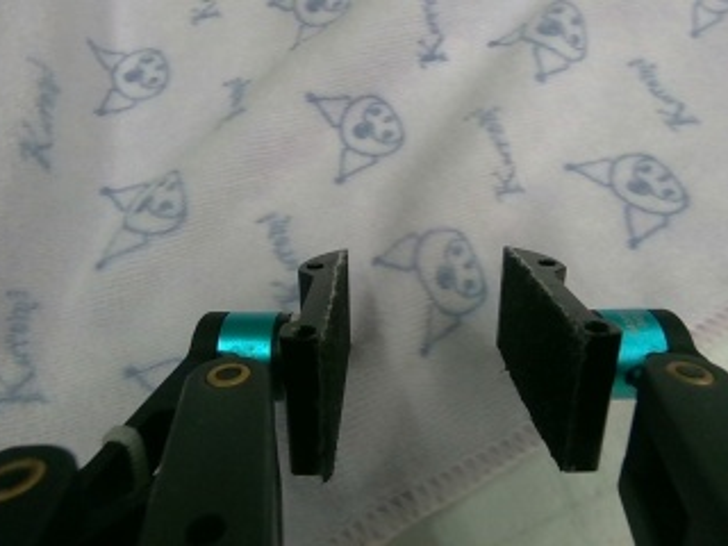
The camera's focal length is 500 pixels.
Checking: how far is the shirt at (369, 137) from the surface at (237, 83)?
Around 2.1 inches, point to point.
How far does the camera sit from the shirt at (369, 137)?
Estimated at 6.6 inches.
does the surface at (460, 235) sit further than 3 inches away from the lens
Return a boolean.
True
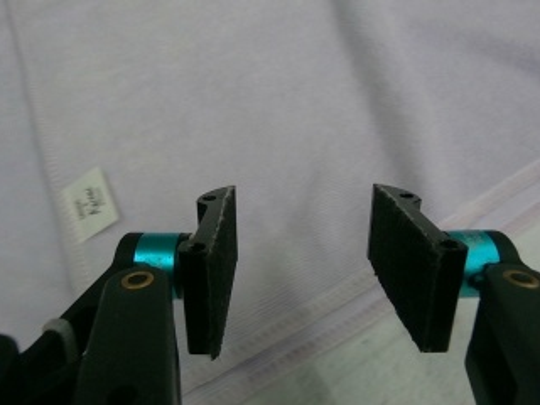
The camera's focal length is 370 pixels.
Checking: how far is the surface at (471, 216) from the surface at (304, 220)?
Around 2.7 inches, point to point.
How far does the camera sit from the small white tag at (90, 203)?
Estimated at 6.1 inches.
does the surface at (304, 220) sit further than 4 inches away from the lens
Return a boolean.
True
